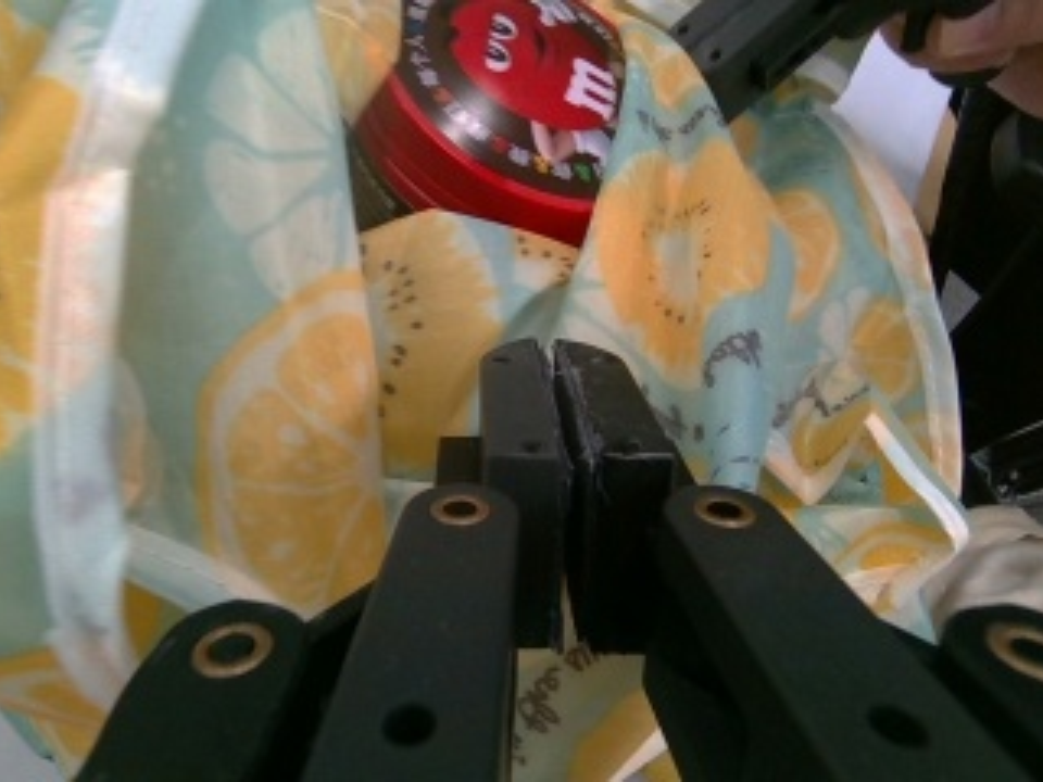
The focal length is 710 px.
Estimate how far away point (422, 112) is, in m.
0.12
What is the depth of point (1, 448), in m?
0.07
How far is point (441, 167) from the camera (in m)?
0.11
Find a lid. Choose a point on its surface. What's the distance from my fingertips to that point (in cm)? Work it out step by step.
Where the fingertips would meet: at (536, 438), depth ≈ 11.4 cm
Lid: at (513, 86), depth ≈ 12.5 cm
Ahead = object depth − fingertip depth = 12.5 − 11.4 = 1.1 cm
Right of the fingertips ≈ -0.3 cm
Down from the fingertips ≈ -6.1 cm
Straight-line distance = √(ahead² + right² + down²) = √(1.1² + (-0.3)² + (-6.1)²) = 6.2 cm
